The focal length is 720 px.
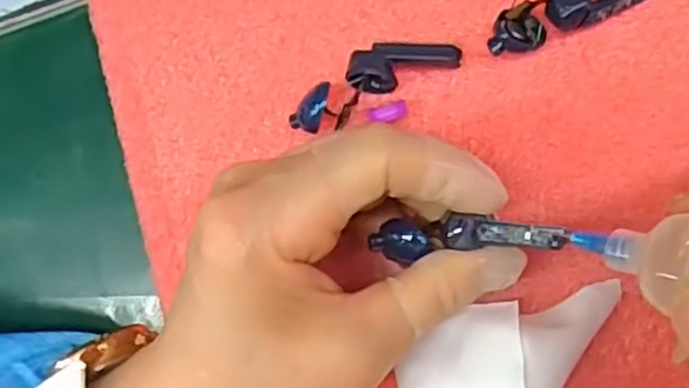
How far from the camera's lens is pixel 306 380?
18.4 cm

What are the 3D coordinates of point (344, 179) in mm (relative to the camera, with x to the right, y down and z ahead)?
(0, -3, 177)

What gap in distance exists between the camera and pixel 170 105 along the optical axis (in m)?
0.256

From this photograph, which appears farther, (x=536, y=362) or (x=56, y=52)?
(x=56, y=52)

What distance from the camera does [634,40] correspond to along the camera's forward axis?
0.715 feet

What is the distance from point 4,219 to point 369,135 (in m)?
0.169

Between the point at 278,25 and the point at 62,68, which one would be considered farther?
the point at 62,68

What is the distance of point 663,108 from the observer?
0.706ft

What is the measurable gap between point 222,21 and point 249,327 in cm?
11.5

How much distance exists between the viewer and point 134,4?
0.849 feet

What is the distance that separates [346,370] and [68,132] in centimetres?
14.8

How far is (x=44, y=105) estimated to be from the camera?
27.9 cm

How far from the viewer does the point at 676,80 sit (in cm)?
21.5

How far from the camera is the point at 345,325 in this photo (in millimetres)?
184

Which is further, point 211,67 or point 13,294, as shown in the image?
point 13,294

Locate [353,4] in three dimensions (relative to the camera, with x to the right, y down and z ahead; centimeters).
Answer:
(0.4, -6.0, 23.9)

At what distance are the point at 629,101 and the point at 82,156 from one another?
0.189 metres

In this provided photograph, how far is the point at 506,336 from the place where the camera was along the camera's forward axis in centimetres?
20.8

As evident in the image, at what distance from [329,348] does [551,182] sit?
91mm

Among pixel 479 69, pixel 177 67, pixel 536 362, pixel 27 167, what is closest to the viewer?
pixel 536 362

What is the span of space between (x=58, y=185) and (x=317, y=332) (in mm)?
139

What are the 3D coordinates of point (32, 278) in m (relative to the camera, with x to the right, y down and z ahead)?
(-0.113, 0.032, 0.284)

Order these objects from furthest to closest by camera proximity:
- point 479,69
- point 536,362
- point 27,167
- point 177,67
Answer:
1. point 27,167
2. point 177,67
3. point 479,69
4. point 536,362
